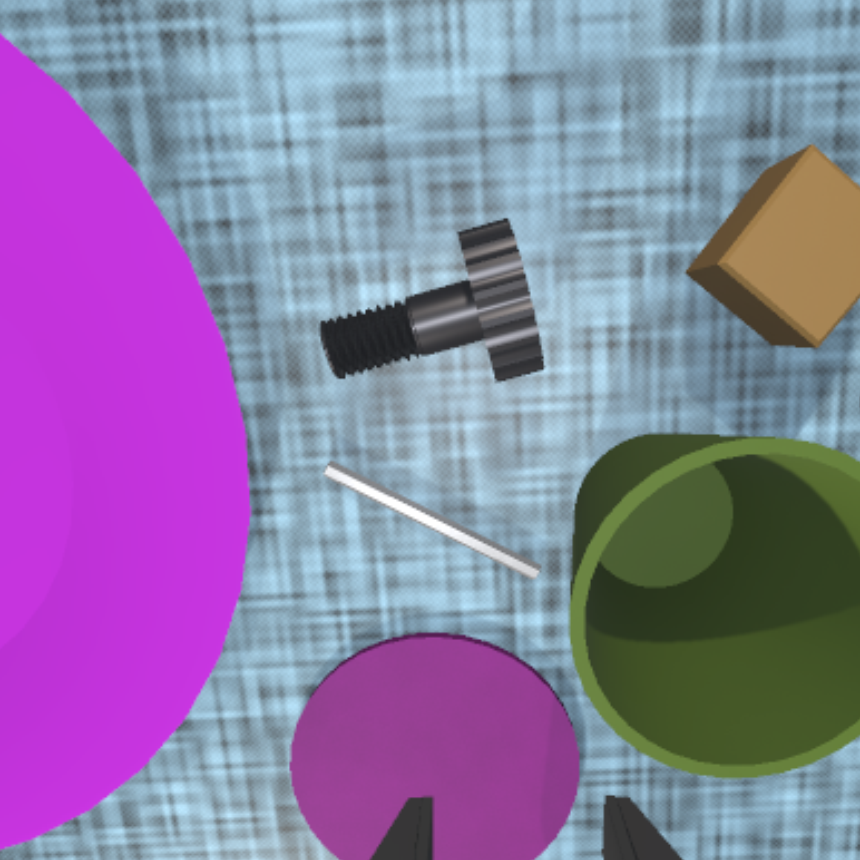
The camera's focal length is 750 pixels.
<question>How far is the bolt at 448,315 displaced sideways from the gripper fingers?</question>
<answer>left 1.3 centimeters</answer>
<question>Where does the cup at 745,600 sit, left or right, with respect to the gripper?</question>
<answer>right</answer>
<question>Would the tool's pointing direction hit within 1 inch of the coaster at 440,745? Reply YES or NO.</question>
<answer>NO</answer>
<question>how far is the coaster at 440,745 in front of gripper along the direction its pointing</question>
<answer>11.3 centimeters</answer>
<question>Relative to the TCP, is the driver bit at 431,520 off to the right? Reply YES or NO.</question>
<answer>NO</answer>
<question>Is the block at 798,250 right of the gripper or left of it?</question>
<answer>right</answer>
